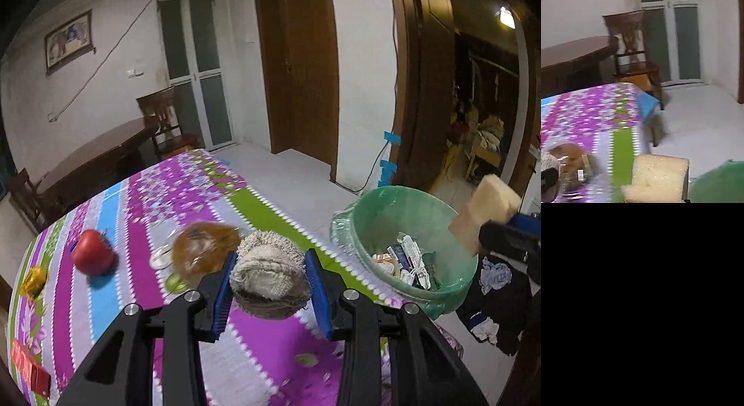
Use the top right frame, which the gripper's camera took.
Which has the larger distance to the camera, the point at column 699, row 39 or the yellow sponge seen at column 659, row 189? Answer in a sentence.

Of the point at column 699, row 39 and the yellow sponge seen at column 659, row 189, the one farther from the camera is the point at column 699, row 39.

Range to the point at column 729, row 8? Answer in a sentence.

Measured from the camera, the point at column 729, row 8 is 2.05 metres away.

How far off is the point at column 645, row 9 from whoever took this picture? Answer in a sentence.

The point at column 645, row 9 is at a depth of 2.40 metres.

Work out how far the point at column 665, row 75 is from the camera's viewpoint. Answer in a sentence.

The z-distance from the camera to the point at column 665, row 75 is 2.74 metres.

Out of the point at column 591, row 143 and the point at column 648, row 69, which one is the farther away? Answer in a sentence.

Between the point at column 591, row 143 and the point at column 648, row 69, the one lying at greater depth is the point at column 648, row 69.

quick q: the point at column 556, row 140 under 0.3 metres from the cam?

no

